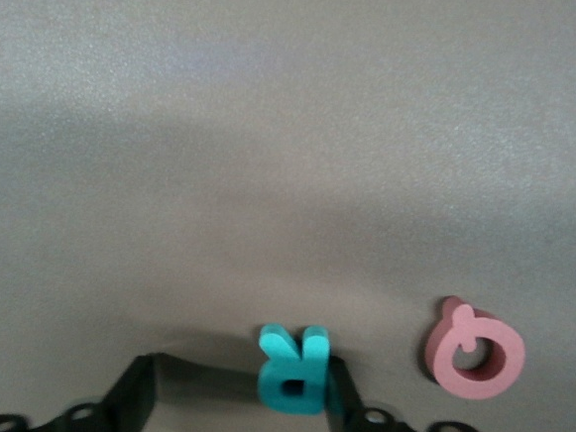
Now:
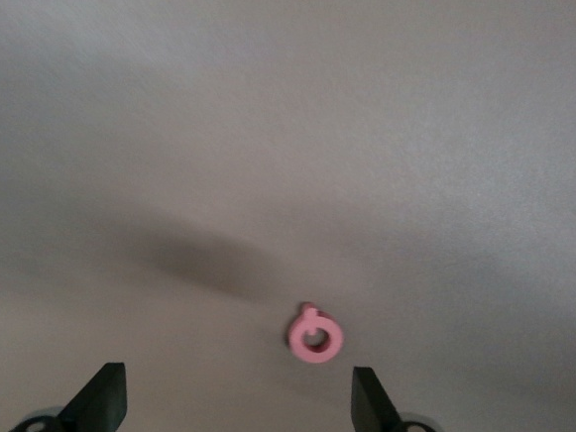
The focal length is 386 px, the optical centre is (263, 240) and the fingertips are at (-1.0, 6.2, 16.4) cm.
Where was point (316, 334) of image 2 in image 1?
[475, 349]
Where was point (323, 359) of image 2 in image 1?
[496, 389]
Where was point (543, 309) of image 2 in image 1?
out of view
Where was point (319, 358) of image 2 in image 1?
[489, 389]
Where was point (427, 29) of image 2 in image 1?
out of view
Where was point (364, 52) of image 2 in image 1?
out of view
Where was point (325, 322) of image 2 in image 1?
[489, 326]
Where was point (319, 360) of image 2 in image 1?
[489, 392]
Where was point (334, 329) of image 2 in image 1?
[506, 336]
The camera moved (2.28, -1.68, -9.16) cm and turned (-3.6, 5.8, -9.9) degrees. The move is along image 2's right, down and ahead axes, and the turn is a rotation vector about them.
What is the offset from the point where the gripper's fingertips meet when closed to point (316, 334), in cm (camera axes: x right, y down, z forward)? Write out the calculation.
In image 1: (475, 349)
Lens distortion: small
Without the rotation = (475, 349) rotated by (3.6, -5.8, 9.9) degrees = (406, 348)
Shift in x = 406 - 316 = 90 px
Pixels from centre = 406 - 263 = 143 px
Depth = (focal length × move right - pixels from centre × move ahead) / shift = (386 × 2.28 - 143 × (-9.16)) / 90 = (880.08 - (-1309.88)) / 90 = 2189.96 / 90 = 24.3 cm
Right of the camera = (x - centre x) × depth / focal length = (316 - 263) × 24.3 / 386 = 3.3 cm
Down from the camera = (y - centre y) × depth / focal length = (334 - 240) × 24.3 / 386 = 5.9 cm
From the fingertips = (right, down, depth) - fingertips = (3.3, 5.9, 24.3) - (-1.0, 6.2, 16.4) = (4.3, -0.3, 7.9) cm
If I closed now, would that point be between the fingertips? no
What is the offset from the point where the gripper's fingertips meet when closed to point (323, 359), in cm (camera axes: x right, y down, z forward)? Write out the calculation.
In image 1: (496, 389)
Lens distortion: small
Without the rotation = (496, 389) rotated by (3.6, -5.8, 9.9) degrees = (417, 387)
Shift in x = 417 - 323 = 94 px
Pixels from centre = 417 - 263 = 154 px
Depth = (focal length × move right - pixels from centre × move ahead) / shift = (386 × 2.28 - 154 × (-9.16)) / 94 = (880.08 - (-1410.64)) / 94 = 2290.72 / 94 = 24.4 cm
Right of the camera = (x - centre x) × depth / focal length = (323 - 263) × 24.4 / 386 = 3.8 cm
Down from the camera = (y - centre y) × depth / focal length = (359 - 240) × 24.4 / 386 = 7.5 cm
From the fingertips = (right, down, depth) - fingertips = (3.8, 7.5, 24.4) - (-1.0, 6.2, 16.4) = (4.8, 1.3, 8.0) cm
If I closed now, would that point be between the fingertips? no
